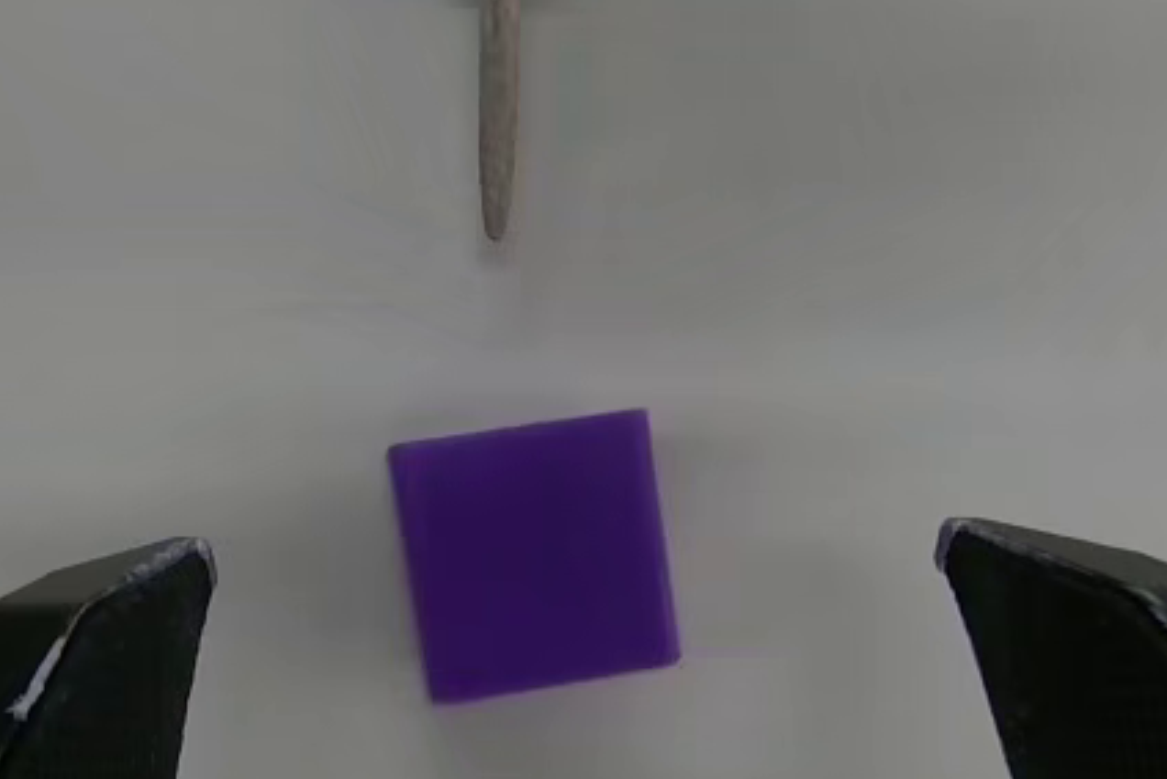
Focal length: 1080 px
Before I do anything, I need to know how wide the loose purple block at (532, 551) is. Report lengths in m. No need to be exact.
0.03 m
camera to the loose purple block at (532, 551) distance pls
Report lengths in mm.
118 mm
